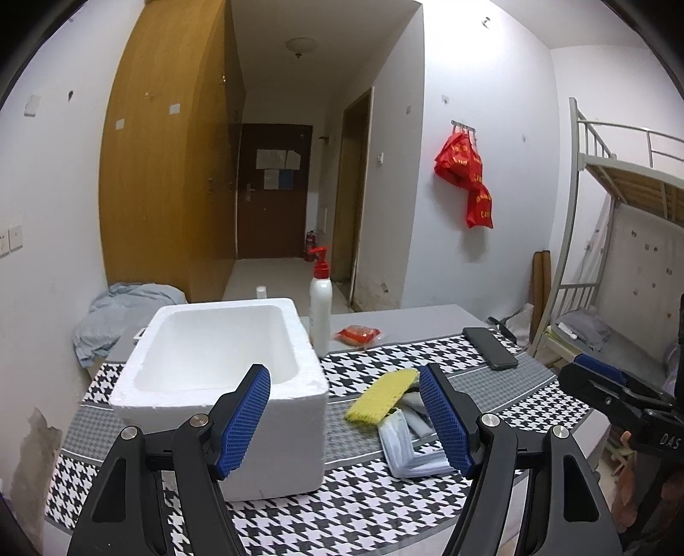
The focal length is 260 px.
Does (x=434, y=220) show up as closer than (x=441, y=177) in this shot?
No

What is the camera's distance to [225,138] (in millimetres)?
2044

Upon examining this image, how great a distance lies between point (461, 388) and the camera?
0.411 metres

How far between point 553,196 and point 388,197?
5.299ft

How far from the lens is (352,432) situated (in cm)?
32.3

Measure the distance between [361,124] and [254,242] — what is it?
230.1cm

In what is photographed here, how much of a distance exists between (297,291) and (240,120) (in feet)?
8.194

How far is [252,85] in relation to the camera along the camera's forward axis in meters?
2.582

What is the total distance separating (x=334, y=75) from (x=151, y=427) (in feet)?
11.727

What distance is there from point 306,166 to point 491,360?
12.282ft

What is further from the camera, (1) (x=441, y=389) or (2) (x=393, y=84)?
(2) (x=393, y=84)

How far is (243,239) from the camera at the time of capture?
3.633 m

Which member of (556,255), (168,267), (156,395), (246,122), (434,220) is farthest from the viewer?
(246,122)

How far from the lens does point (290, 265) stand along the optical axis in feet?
11.831

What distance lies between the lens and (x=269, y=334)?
0.313m

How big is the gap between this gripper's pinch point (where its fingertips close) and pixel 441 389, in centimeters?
5.4

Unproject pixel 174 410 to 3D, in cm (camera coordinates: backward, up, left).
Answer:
(-14.0, -7.7, 11.6)

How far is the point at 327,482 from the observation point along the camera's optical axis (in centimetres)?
24.8

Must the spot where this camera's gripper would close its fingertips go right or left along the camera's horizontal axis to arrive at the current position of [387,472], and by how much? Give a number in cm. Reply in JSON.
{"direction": "right", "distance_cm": 5.2}

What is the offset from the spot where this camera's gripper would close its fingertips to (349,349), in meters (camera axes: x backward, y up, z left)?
(-0.384, -0.067, -0.011)

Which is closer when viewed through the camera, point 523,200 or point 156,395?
point 156,395

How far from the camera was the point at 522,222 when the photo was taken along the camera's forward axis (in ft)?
5.502

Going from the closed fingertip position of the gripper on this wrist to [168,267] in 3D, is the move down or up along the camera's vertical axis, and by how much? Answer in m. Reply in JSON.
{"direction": "up", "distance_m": 0.200}

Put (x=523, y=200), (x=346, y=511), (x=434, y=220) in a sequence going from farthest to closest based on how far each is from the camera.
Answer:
(x=523, y=200), (x=434, y=220), (x=346, y=511)

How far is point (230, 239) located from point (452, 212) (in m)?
2.625

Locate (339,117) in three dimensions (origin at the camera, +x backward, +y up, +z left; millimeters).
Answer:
(-2611, 2150, 60)

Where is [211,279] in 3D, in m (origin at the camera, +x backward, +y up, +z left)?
(-1.912, 0.142, 1.060)
